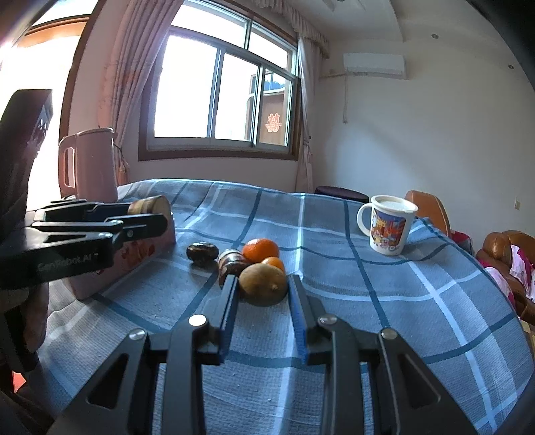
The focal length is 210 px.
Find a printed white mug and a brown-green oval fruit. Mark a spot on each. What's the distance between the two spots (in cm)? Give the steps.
Printed white mug: pixel (393, 213), depth: about 30.2 cm
Brown-green oval fruit: pixel (262, 283), depth: about 10.9 cm
Gap in the image plane: about 23.5 cm
Depth gap = 30.2 - 10.9 = 19.3 cm
Straight-line distance = sqrt(gap in the image plane^2 + depth gap^2) = sqrt(23.5^2 + 19.3^2) = 30.4 cm
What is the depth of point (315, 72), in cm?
197.7
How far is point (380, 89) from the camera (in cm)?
173.3
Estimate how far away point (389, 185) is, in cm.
205.1
